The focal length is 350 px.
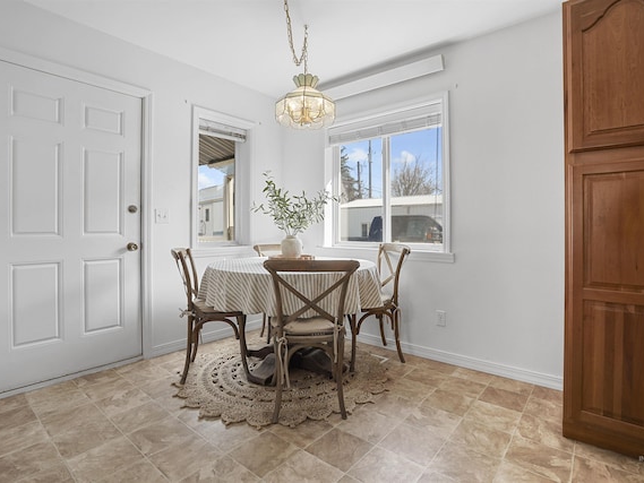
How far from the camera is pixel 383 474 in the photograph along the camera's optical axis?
4.92 ft

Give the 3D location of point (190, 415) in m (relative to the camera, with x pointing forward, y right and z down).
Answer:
(2.01, -0.75, 1.00)

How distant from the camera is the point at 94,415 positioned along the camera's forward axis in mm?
2028

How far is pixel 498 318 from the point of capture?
2.55 meters

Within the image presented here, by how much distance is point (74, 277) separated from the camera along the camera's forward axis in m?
2.55

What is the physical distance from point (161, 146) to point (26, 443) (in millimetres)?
2207

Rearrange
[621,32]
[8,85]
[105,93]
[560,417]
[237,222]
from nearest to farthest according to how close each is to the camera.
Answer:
[621,32], [560,417], [8,85], [105,93], [237,222]

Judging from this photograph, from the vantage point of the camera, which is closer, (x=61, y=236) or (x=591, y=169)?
(x=591, y=169)

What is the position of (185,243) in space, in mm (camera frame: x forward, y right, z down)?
(3193, -1245, 20)

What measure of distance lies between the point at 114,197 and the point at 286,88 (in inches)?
80.1

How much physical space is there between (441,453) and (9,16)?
359cm

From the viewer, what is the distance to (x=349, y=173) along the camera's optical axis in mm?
3624

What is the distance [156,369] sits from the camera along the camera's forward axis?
271 centimetres

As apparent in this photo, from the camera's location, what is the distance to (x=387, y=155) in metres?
3.31

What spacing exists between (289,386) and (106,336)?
5.18 ft

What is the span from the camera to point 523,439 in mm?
1733

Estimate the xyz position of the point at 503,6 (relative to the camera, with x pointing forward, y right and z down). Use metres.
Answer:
(2.27, 1.21, -1.57)

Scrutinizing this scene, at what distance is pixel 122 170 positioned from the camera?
9.15ft

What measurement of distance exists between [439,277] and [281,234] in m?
1.93

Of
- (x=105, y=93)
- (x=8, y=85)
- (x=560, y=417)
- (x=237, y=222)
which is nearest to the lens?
(x=560, y=417)

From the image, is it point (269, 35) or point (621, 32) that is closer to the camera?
point (621, 32)

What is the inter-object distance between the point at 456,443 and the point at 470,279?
4.25 feet
